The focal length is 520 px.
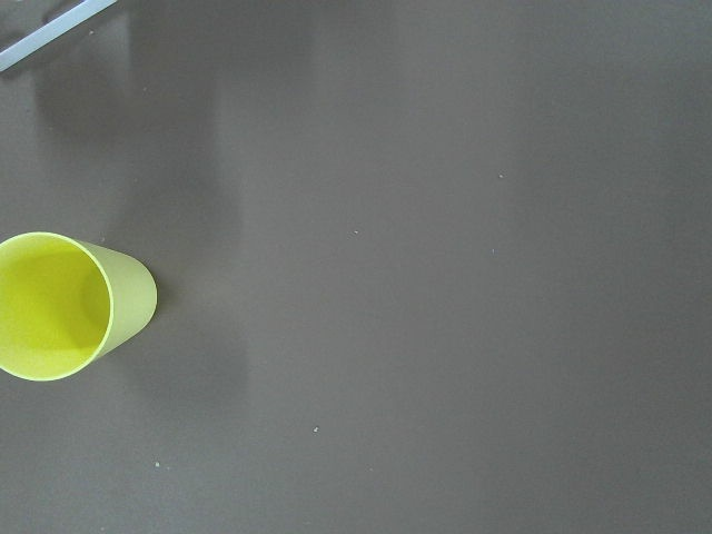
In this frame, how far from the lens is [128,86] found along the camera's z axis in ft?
1.11

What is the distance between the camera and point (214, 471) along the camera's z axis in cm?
34.2

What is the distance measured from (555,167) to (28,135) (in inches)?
13.69

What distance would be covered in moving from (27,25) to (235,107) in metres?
0.15

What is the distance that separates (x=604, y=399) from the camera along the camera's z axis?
0.34 metres

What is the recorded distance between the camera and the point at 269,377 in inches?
13.39

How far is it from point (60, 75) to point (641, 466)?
18.16 inches

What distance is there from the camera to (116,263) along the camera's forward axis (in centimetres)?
28.9

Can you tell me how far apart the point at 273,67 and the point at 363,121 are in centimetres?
6.9

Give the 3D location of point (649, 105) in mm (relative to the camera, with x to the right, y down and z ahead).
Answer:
(190, -107, 334)

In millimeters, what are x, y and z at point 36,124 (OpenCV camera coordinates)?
(-212, -96, 341)

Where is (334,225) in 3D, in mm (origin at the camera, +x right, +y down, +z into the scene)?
(-14, -29, 338)

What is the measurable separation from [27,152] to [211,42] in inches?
5.62

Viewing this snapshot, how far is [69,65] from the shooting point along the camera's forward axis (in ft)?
1.11

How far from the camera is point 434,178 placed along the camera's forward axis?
0.34m

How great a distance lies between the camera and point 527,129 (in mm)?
336

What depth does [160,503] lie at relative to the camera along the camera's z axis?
0.34 meters

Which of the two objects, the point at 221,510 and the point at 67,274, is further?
the point at 221,510

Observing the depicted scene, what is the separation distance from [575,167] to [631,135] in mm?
42
